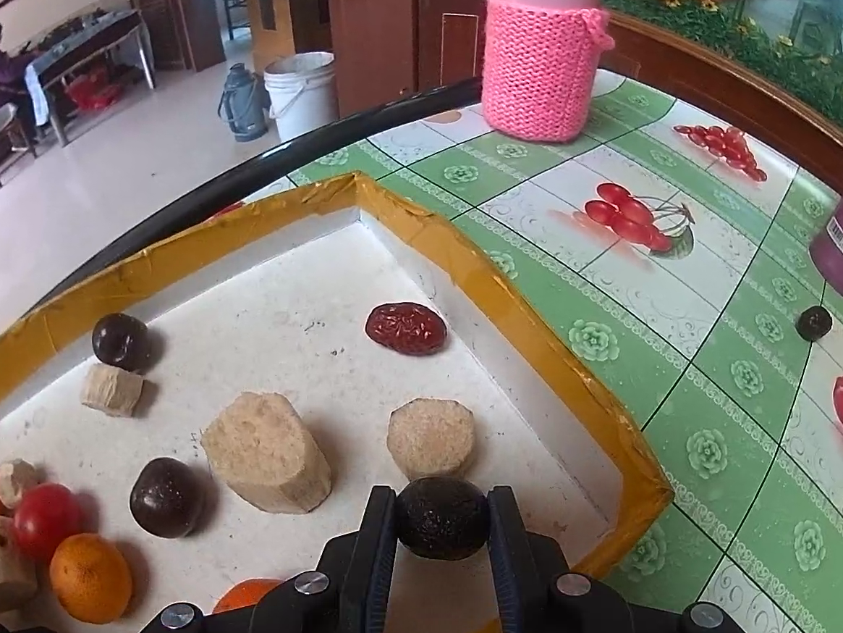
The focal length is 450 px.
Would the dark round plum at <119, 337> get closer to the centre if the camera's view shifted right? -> no
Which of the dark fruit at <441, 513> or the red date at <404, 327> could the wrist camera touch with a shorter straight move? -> the dark fruit
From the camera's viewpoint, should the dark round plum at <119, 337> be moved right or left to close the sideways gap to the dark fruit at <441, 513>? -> right
